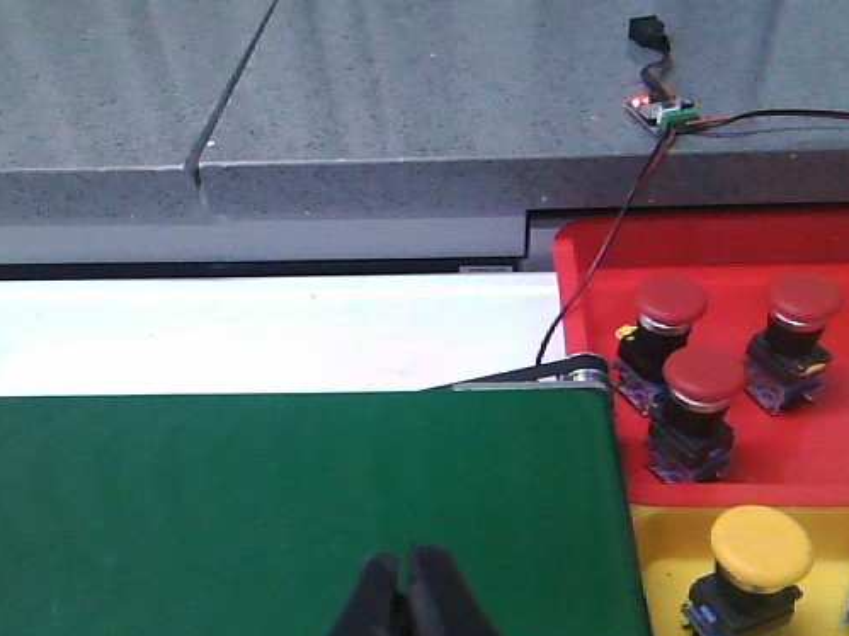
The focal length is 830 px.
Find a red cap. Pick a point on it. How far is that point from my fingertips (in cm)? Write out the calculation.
Where the fingertips would meet: pixel (413, 616), depth ≈ 11.7 cm
Red cap: pixel (669, 298), depth ≈ 44.1 cm
Ahead = object depth - fingertip depth = 44.1 - 11.7 = 32.4 cm
Right of the fingertips ≈ 13.7 cm
Down from the fingertips ≈ -8.0 cm
Distance = sqrt(ahead^2 + right^2 + down^2) = sqrt(32.4^2 + 13.7^2 + (-8.0)^2) = 36.1 cm
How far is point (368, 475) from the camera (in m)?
0.38
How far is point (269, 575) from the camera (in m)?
0.35
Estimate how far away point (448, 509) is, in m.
0.36
